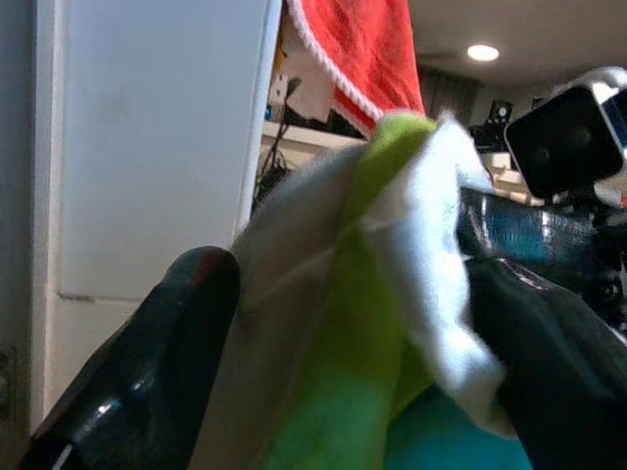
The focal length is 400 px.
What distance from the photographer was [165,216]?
0.312 metres

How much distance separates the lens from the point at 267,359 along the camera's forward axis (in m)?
0.097

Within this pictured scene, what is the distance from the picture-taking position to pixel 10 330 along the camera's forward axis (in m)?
0.299

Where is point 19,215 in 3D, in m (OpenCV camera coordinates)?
(-0.209, -0.013, 0.276)

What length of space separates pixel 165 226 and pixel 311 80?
23.2 centimetres

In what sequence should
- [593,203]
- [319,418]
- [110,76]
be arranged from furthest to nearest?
1. [110,76]
2. [593,203]
3. [319,418]

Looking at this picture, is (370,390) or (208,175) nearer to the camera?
(370,390)

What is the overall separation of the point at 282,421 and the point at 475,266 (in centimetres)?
5.0

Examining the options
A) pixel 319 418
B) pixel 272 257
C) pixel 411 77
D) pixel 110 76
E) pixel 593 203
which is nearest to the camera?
pixel 319 418

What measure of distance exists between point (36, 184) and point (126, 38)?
0.118m

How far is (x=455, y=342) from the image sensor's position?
0.231 ft

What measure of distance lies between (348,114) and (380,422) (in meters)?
0.409

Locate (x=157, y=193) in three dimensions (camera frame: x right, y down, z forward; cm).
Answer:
(-12.3, -3.2, 30.4)

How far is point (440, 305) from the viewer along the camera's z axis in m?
0.072

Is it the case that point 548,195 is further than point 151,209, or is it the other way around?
point 151,209

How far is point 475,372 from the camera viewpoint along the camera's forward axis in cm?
7.0

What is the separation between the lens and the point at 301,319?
0.095 m

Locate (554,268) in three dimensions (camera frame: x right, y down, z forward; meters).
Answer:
(0.074, 0.011, 0.123)

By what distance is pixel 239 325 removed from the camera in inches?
4.06

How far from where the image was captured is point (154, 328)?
0.212 feet

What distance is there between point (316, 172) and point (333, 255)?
28 mm

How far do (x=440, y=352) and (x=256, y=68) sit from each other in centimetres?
27.8

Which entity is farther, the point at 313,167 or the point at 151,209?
the point at 151,209
